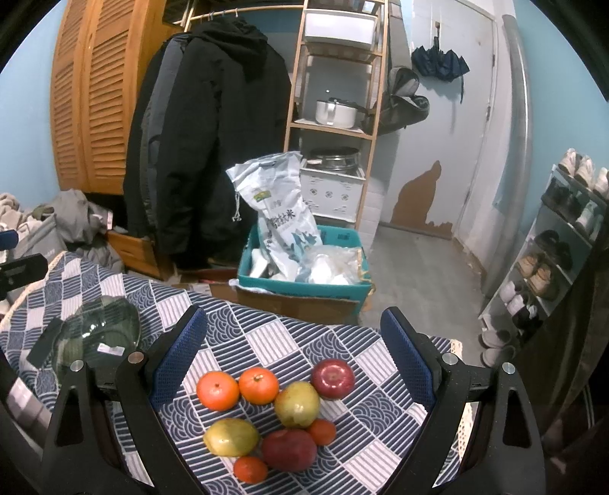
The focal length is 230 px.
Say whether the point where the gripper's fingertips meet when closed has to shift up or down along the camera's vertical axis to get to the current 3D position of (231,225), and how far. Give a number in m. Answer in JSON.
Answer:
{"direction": "up", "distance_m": 0.099}

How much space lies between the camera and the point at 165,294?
17.76 inches

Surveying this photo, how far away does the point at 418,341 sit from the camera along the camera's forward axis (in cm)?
7.9

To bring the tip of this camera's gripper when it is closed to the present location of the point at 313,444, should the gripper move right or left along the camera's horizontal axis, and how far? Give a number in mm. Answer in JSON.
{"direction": "right", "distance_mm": 24}

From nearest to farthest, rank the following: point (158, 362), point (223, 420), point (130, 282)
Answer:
point (158, 362), point (223, 420), point (130, 282)

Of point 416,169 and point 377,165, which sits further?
point 416,169

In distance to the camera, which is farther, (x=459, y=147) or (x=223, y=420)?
(x=459, y=147)

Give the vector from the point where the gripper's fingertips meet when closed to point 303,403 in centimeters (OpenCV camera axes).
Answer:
(1.2, 18.2, 14.6)

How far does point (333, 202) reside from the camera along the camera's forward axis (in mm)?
785

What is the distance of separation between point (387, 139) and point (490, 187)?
38.85 inches

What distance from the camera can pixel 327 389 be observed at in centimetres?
30.7

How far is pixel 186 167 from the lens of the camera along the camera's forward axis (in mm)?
552

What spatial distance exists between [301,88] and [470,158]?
4.309ft

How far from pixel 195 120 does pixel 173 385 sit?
2.078 feet

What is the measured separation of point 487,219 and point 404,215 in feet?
2.181

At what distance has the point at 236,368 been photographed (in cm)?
36.2

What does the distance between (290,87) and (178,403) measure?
3.446ft

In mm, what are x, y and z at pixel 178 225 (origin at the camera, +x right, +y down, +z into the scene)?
(-347, -62, 644)

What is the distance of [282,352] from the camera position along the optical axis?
400mm

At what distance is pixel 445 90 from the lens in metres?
1.050

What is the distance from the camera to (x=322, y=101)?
0.698 m

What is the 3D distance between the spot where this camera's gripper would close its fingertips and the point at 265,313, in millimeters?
343

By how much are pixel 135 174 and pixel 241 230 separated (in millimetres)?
407

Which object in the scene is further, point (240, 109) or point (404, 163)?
point (404, 163)

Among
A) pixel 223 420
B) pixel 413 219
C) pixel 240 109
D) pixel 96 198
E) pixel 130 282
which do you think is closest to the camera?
pixel 223 420

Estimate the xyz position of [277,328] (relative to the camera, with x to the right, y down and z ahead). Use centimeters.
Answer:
(-3.2, 15.4, 42.4)

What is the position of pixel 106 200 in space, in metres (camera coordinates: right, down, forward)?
(-0.949, -0.234, 0.885)
